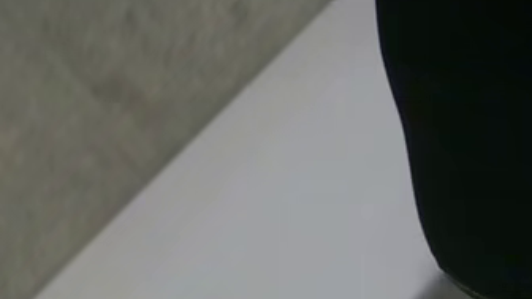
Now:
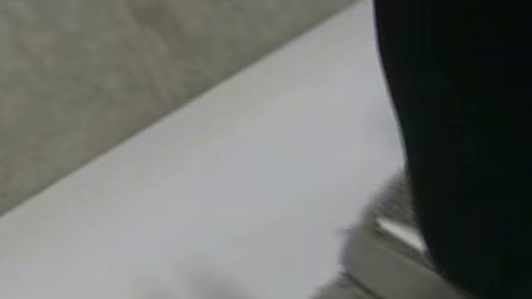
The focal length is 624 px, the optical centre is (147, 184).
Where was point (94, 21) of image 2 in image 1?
[55, 109]
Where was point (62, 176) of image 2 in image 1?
[58, 270]
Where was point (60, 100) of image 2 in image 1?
[40, 194]
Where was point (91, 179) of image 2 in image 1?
[92, 267]
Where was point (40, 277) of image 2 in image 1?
out of view
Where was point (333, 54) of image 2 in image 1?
[298, 91]
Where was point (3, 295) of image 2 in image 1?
out of view
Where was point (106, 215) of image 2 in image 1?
out of view
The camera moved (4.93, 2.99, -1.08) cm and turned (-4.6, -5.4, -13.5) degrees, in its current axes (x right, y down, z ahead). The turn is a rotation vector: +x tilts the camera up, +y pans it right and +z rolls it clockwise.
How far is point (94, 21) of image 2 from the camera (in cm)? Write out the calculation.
Match in image 1: (55, 109)
Lens distortion: small
With the camera's turn undone = (55, 109) rotated by (4.6, 5.4, 13.5) degrees = (139, 46)
Parallax in x = 139 - 94 = 45 px
Pixels from centre = 139 - 147 = -8 px
Depth = (focal length * move right - pixels from centre * move ahead) / parallax = (624 * 4.93 - (-8) * (-1.08)) / 45 = (3076.32 - 8.64) / 45 = 3067.68 / 45 = 68.2 cm
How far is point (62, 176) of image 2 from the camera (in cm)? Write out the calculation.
Match in image 1: (58, 270)
Lens distortion: small
With the camera's turn undone = (58, 270) rotated by (4.6, 5.4, 13.5) degrees = (106, 203)
Parallax in x = 106 - 62 = 44 px
Pixels from centre = 106 - 147 = -41 px
Depth = (focal length * move right - pixels from centre * move ahead) / parallax = (624 * 4.93 - (-41) * (-1.08)) / 44 = (3076.32 - 44.28) / 44 = 3032.04 / 44 = 68.9 cm
